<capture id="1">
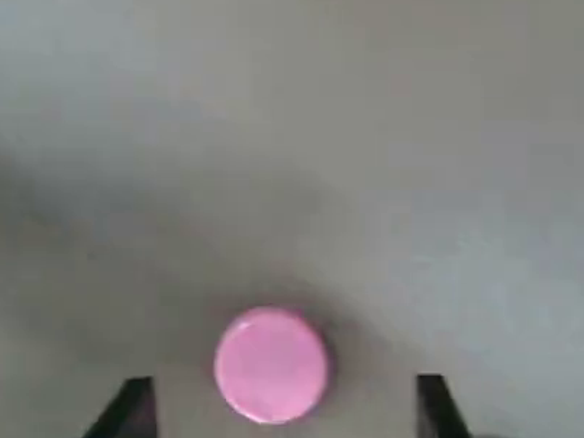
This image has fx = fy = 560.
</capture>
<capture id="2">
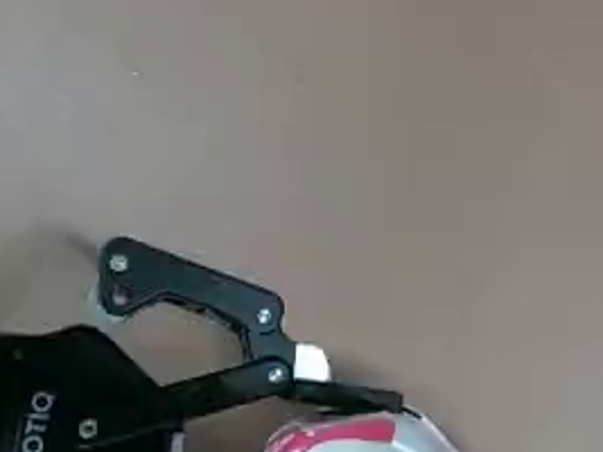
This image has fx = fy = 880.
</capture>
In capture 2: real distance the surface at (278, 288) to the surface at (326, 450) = 194 mm
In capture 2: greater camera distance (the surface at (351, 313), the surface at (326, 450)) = the surface at (351, 313)
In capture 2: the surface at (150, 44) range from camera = 393 mm
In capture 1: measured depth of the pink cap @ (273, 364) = 210 mm
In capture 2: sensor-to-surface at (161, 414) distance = 265 mm
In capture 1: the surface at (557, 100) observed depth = 219 mm
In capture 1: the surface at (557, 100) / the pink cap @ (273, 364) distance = 153 mm
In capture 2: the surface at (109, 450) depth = 262 mm
